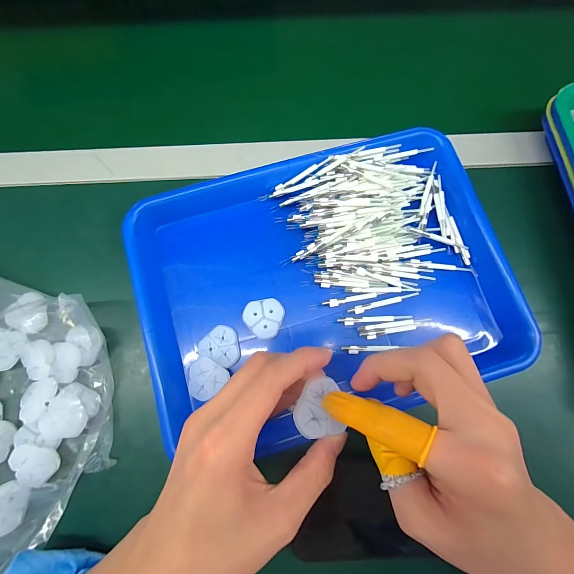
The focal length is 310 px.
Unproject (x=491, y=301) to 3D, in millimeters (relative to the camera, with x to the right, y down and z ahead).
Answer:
(195, 14, 299)

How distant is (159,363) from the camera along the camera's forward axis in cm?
26.8

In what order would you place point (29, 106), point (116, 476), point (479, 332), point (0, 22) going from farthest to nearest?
point (29, 106), point (0, 22), point (479, 332), point (116, 476)

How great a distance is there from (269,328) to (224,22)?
67.5cm

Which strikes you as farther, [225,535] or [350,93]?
[350,93]

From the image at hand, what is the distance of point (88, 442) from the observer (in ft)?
0.914

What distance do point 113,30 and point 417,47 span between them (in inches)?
23.37

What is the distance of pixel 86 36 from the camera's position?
1.935 ft

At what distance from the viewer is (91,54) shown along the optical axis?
617mm

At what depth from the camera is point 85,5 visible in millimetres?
544

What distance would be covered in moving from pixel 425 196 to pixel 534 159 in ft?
0.439

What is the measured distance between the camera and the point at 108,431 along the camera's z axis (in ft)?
0.910

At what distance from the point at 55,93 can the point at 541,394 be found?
0.930m

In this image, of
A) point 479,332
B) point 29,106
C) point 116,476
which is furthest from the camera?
point 29,106

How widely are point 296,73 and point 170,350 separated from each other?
2.359ft

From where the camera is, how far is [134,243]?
0.946ft

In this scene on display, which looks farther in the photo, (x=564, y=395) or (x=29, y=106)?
(x=29, y=106)

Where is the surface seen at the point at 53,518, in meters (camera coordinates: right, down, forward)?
(-0.195, 0.194, 0.263)

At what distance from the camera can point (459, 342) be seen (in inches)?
6.89

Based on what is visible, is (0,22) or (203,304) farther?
(0,22)

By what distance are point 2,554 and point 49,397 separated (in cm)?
12.2

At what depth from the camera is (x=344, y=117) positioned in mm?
789

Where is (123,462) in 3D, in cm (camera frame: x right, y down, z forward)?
(-14.3, 15.4, 27.5)
